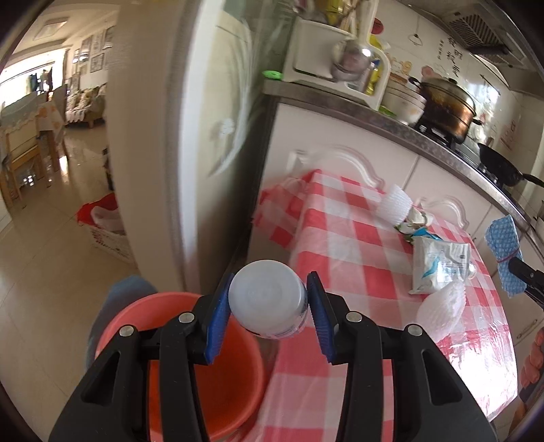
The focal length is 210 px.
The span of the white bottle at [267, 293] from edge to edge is 3.8 cm.
